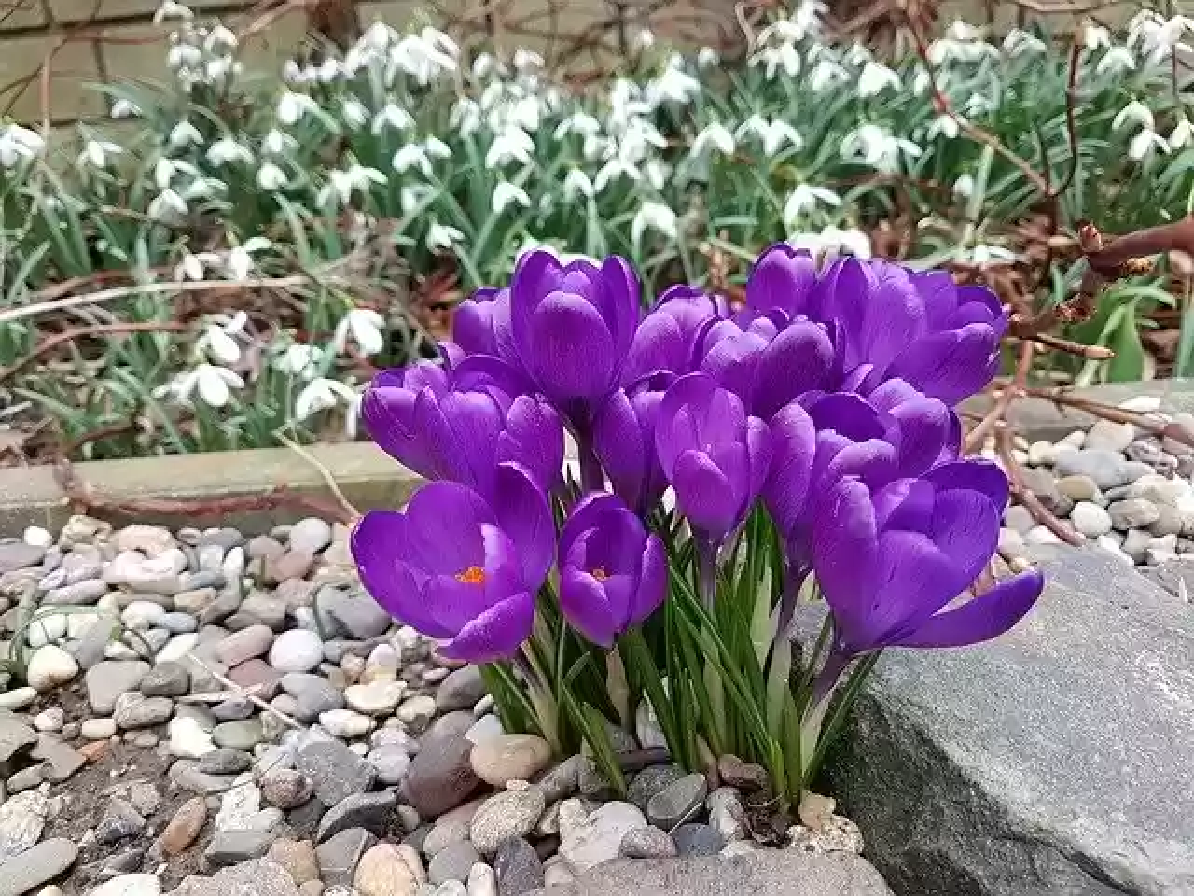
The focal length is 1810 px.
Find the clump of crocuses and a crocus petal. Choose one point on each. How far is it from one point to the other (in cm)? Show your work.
Clump of crocuses: at (694, 497), depth ≈ 40.2 cm
Crocus petal: at (978, 615), depth ≈ 39.6 cm
Difference in the image plane ≈ 6.7 cm
Depth difference = 40.2 - 39.6 = 0.6 cm
Distance = √(difference in the image plane² + depth difference²) = √(6.7² + 0.6²) = 6.7 cm
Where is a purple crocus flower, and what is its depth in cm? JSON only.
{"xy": [915, 560], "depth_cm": 38.5}
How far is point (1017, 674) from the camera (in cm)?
46.3
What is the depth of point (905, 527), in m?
0.39
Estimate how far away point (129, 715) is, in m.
0.57
